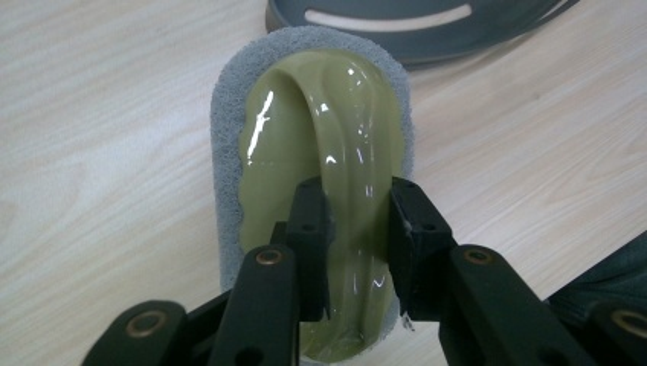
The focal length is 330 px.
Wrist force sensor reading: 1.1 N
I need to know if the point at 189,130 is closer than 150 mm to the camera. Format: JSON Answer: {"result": false}
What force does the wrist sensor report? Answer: The wrist sensor reports a force of 1.1 N.
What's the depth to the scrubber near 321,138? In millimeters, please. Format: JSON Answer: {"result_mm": 91}
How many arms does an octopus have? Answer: An octopus has eight arms.
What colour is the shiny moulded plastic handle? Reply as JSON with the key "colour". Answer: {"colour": "green"}
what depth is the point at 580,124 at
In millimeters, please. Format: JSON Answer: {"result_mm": 257}
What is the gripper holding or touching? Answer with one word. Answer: Scrubber
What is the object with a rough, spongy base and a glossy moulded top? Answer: It is a cleaning scrubber with a handle.
